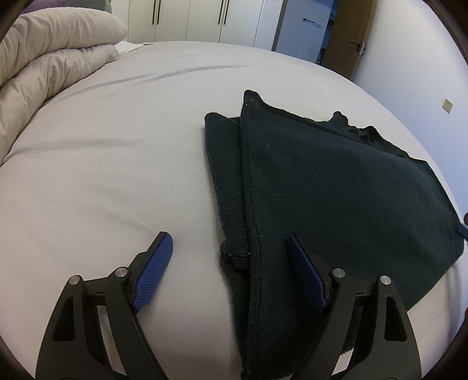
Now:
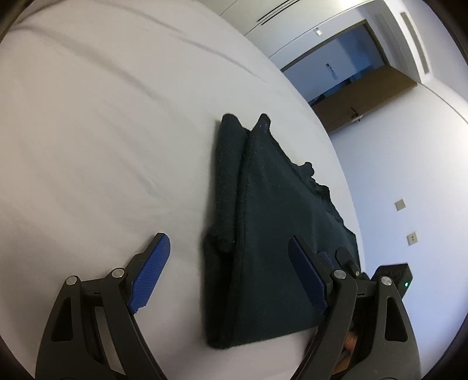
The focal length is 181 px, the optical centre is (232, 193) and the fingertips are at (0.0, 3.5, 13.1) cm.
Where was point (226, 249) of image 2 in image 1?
[242, 265]
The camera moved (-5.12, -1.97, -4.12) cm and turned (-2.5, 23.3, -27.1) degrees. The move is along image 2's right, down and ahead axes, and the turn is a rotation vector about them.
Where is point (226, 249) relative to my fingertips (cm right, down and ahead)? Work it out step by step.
Same point in image 1: (242, 265)
Lens distortion: small
Corrected for the turn = (242, 265) rotated by (2.5, -23.3, 27.1) degrees = (133, 241)
Disparity in x = 133 - 226 = -93 px
Pixels from centre = 133 - 232 = -99 px
Depth = (focal length * move right - pixels from centre * move ahead) / disparity = (181 * (-5.12) - (-99) * (-4.12)) / (-93) = (-926.72 - 407.88) / (-93) = -1334.6 / (-93) = 14.4 cm
Right of the camera ≈ -0.4 cm
Down from the camera ≈ 4.6 cm
From the fingertips = (right, down, depth) - fingertips = (-0.4, 4.6, 14.4) - (0.0, 3.5, 13.1) = (-0.4, 1.1, 1.3) cm
Between the fingers? maybe
